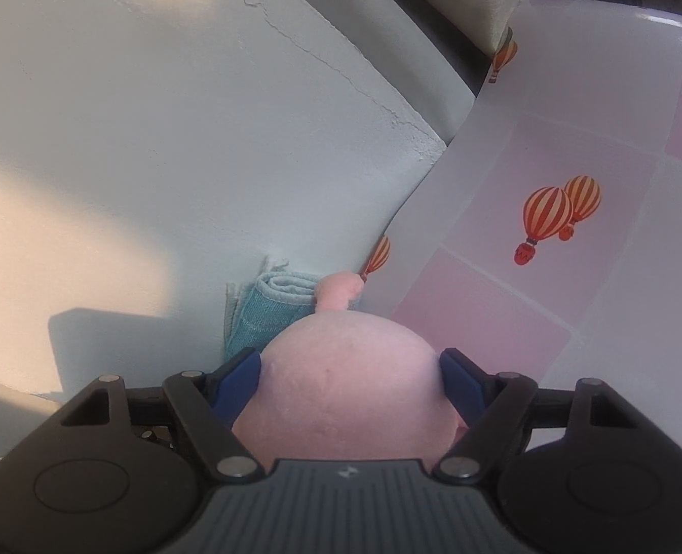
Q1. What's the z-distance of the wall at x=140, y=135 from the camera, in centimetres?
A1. The wall at x=140, y=135 lies at roughly 15.5 cm from the camera.

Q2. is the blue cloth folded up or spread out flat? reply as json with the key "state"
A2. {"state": "folded"}

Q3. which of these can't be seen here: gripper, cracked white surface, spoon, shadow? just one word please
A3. spoon

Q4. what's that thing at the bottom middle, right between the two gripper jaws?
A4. a round pink plush toy

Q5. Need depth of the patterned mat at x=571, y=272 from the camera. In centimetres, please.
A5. The scene depth at the patterned mat at x=571, y=272 is 17.0 cm.

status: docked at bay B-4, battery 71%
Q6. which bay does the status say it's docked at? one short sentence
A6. it's docked at bay B-4.

